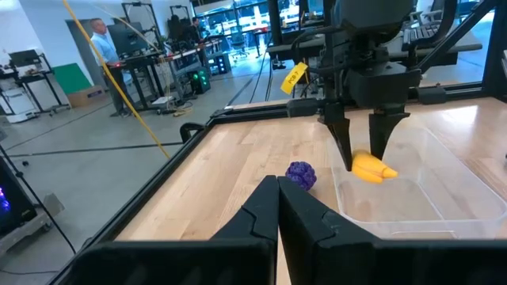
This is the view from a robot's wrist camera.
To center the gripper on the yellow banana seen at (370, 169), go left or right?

Right

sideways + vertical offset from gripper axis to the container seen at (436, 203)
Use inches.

Right 9.0 inches, down 5.2 inches

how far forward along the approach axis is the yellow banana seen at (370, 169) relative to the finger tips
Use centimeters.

17.7 centimeters

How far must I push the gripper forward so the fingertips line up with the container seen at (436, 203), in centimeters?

19.4 centimeters

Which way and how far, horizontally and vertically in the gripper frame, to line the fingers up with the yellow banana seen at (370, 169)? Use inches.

Right 4.9 inches, down 3.0 inches

